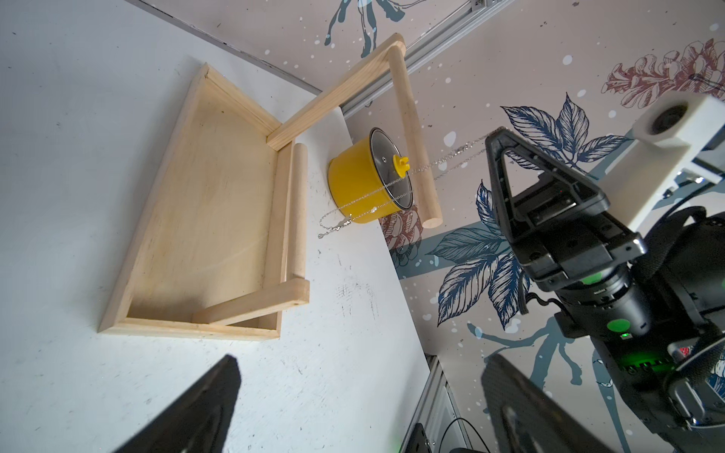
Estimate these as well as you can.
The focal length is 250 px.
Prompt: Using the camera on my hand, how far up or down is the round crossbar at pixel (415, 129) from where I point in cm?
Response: 5.1 up

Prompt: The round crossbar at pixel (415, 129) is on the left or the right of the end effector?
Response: right

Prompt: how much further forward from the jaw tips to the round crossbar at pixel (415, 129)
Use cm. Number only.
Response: 19.2

